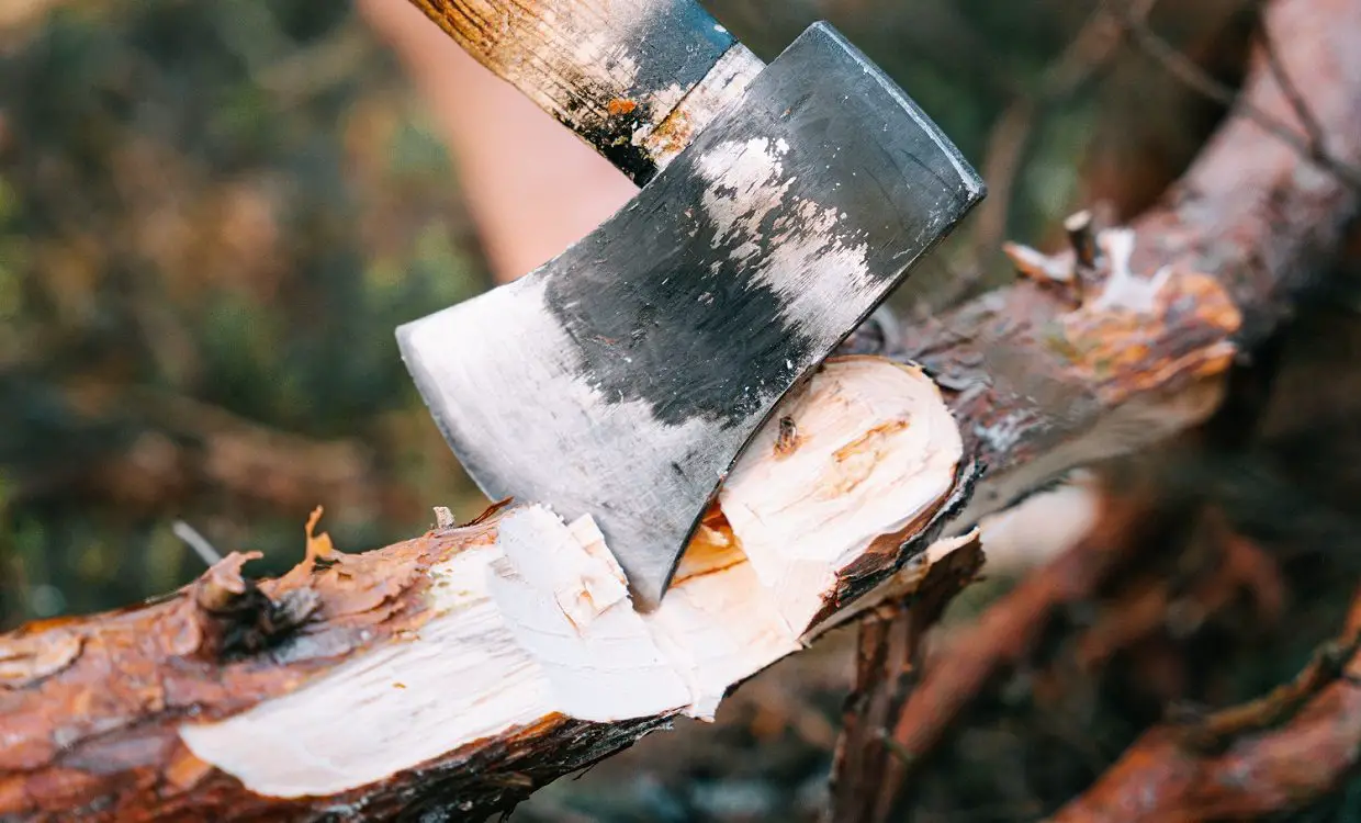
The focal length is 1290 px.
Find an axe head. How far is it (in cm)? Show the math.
Position in the image: (696, 305)
Edges: (487, 493), (917, 109)
Size in the image = sqrt((917 - 487)^2 + (493 - 109)^2) = 577 px
Physical size: about 14.0 cm
Depth = focal length * physical size / size in the image = 1290 * 14.0 / 577 = 31.3 cm
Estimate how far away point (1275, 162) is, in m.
0.466
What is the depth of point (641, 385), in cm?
31.5
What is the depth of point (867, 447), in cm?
32.4
